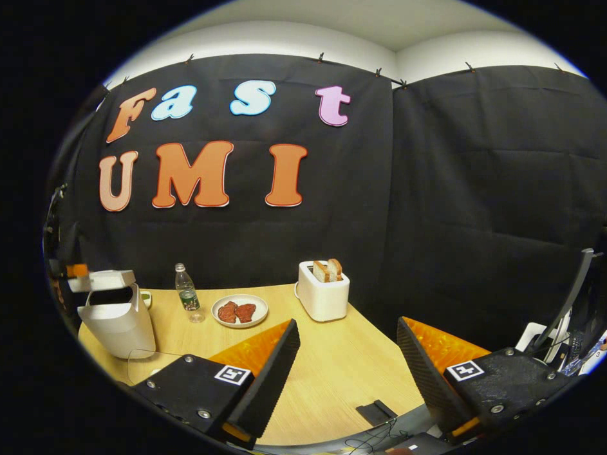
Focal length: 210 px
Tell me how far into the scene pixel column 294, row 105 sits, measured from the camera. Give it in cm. 84.7 cm.
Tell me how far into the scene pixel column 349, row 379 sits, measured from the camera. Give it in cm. 32.2 cm.
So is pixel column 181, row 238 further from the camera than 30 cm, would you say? Yep.
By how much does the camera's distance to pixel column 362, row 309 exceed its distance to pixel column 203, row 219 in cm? 29.4 cm.
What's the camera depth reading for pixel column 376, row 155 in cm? 102.9 cm.
